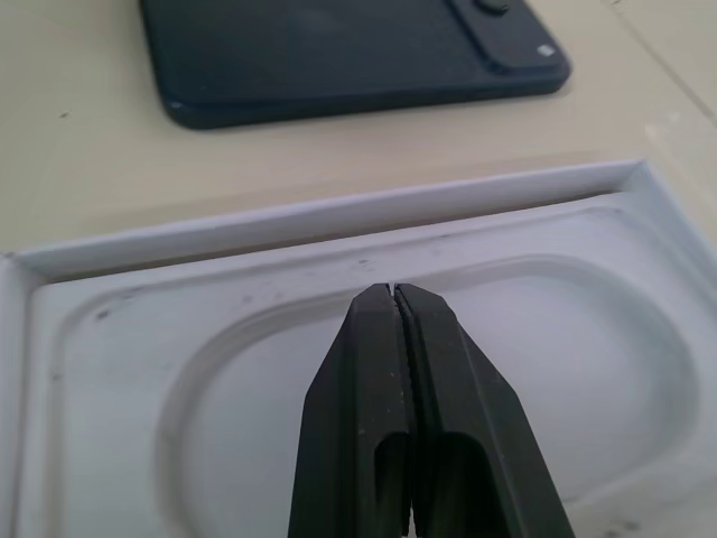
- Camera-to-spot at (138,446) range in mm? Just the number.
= 84
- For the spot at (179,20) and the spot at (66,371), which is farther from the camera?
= spot at (179,20)
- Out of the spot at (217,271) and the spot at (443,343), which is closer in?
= spot at (443,343)
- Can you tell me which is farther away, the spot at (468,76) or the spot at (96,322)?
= spot at (468,76)
